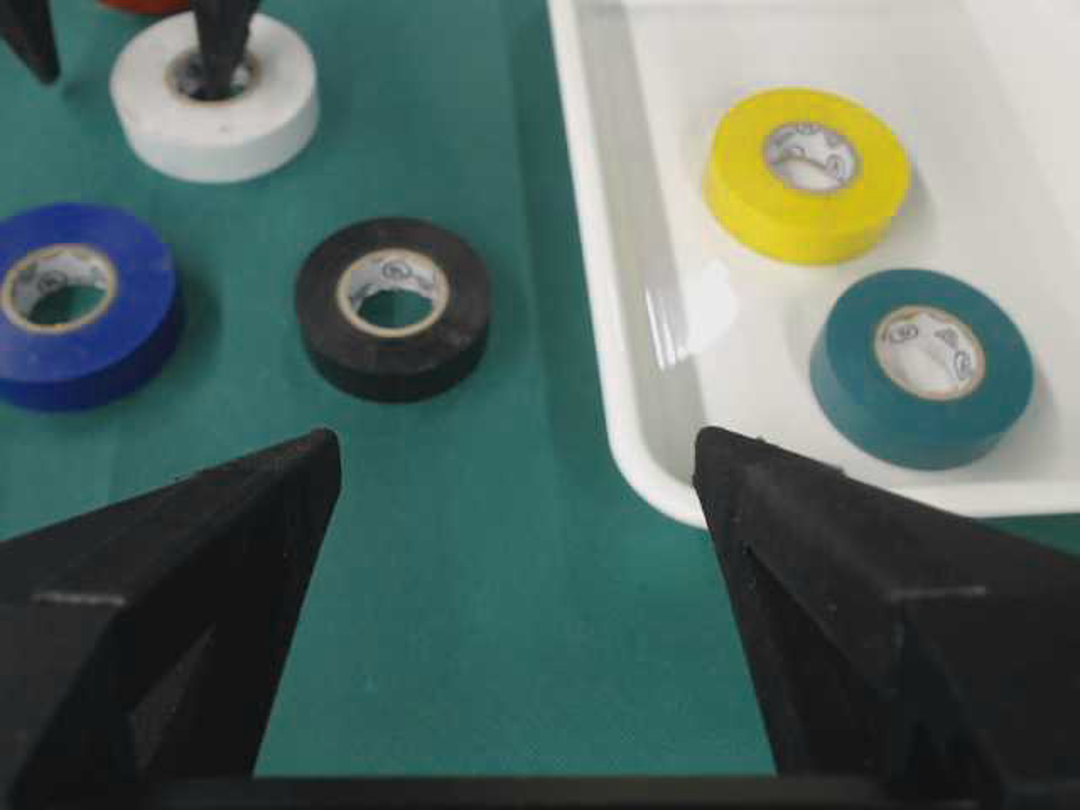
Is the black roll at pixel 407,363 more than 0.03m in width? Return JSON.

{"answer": true}

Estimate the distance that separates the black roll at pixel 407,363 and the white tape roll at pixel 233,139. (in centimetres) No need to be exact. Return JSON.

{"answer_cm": 12}

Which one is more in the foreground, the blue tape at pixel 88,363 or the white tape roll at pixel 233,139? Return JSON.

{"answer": "blue tape"}

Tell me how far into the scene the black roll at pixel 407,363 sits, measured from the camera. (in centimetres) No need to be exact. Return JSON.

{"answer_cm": 35}

